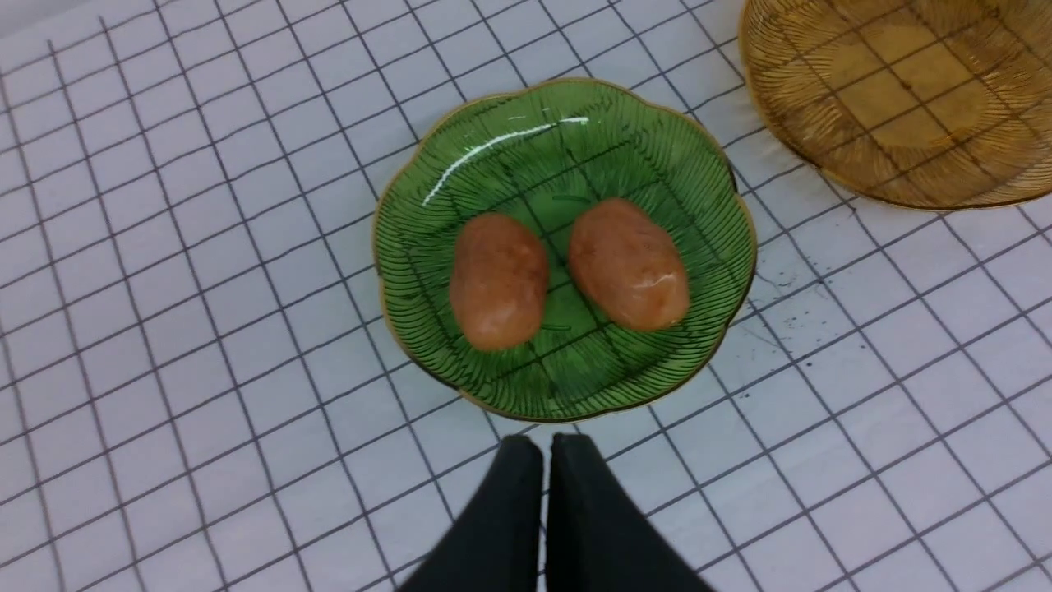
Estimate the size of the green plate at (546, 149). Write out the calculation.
Real span ≈ 24.1 cm
Edges: (381, 296), (744, 205)
Apparent span = √((744 - 381)² + (296 - 205)²) = 374 px
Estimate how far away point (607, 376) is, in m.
0.472
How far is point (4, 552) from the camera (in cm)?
47.5
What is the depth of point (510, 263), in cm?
45.1
